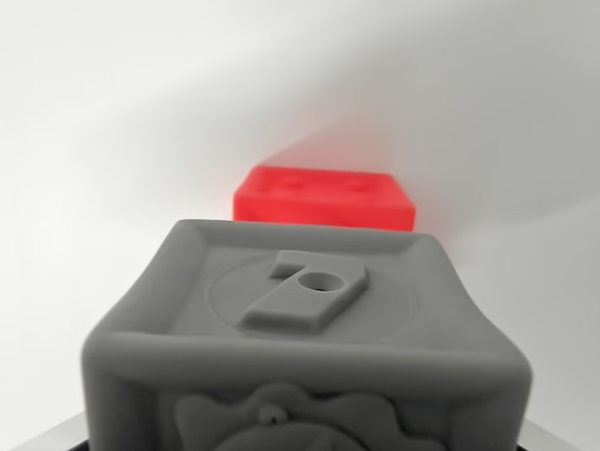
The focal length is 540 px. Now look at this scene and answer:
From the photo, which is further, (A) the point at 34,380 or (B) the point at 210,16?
(A) the point at 34,380

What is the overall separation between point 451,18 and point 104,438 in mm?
171

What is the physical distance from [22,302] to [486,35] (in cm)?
20.6

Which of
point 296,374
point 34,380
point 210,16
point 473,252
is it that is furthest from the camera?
point 34,380

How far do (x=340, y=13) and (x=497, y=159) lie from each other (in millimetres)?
78

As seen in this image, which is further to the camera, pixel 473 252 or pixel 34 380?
pixel 34 380

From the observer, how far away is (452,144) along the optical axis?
0.20m

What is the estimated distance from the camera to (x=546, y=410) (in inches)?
9.03

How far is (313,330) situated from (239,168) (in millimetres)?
135

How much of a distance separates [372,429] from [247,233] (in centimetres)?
4.8

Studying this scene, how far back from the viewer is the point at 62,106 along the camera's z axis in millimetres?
201

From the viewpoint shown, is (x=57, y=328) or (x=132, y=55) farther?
(x=57, y=328)

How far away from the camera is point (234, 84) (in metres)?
0.20

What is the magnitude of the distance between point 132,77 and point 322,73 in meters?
0.07

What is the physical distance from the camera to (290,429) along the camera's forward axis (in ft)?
0.23

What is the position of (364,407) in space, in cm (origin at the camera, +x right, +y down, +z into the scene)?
(0.8, 2.4, 6.9)

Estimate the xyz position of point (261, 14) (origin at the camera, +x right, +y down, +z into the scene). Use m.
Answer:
(-0.013, -0.073, 0.190)

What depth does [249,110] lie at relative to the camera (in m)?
0.20

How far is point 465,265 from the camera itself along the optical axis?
0.21 meters

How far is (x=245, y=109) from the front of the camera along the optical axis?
0.20 metres

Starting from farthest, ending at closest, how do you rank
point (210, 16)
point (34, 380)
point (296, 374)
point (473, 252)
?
point (34, 380) > point (473, 252) > point (210, 16) > point (296, 374)

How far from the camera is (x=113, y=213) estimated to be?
0.21 meters

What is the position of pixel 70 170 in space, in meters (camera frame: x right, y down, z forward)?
(-0.087, -0.021, 0.207)
